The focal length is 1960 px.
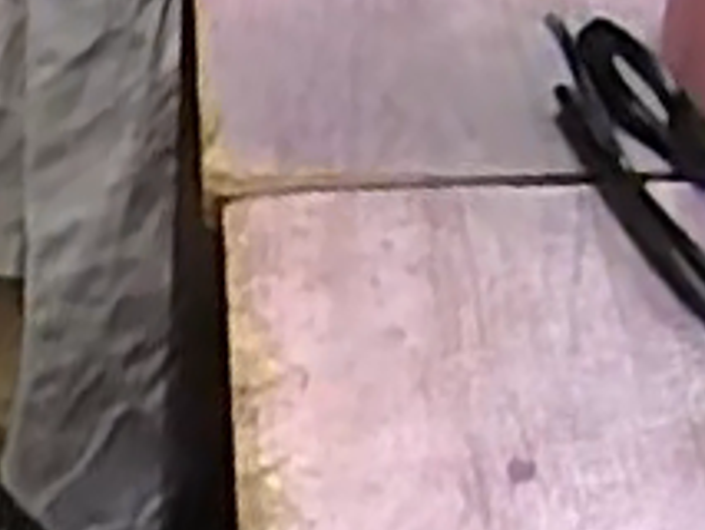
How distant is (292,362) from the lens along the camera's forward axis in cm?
43.7

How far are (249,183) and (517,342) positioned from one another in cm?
8.4

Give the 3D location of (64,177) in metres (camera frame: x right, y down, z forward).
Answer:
(-0.092, -0.028, 0.656)

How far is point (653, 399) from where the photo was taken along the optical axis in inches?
16.77

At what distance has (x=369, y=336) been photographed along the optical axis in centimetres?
44.6

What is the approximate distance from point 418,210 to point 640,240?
0.054 m

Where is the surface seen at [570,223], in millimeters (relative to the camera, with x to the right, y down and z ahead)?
(53, -10, 477)

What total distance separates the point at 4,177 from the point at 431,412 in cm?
26.3

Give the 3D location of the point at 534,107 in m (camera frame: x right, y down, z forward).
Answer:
(0.047, -0.040, 0.503)

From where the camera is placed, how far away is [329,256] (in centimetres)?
46.4

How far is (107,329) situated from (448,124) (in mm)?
253

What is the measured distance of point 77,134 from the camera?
0.647 metres

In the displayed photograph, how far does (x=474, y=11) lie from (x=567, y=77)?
0.169ft

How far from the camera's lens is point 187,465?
0.817 m

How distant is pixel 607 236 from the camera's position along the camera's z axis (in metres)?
0.472

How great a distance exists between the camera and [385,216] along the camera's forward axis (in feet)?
1.551

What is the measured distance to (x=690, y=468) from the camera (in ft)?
1.349
